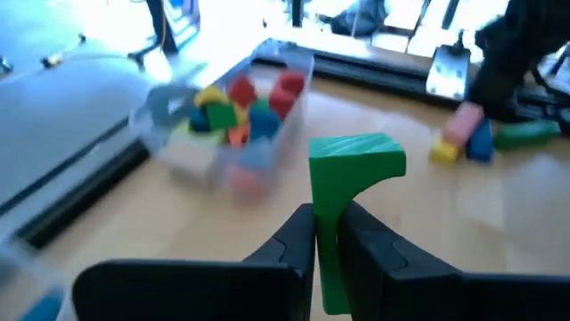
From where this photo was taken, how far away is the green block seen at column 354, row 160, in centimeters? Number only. 8.7
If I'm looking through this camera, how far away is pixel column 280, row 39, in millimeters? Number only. 543
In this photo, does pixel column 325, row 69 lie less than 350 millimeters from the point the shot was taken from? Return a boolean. false
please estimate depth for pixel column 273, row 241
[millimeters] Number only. 69
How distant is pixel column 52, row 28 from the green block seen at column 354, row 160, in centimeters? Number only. 392.0
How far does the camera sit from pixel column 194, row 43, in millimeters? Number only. 2637
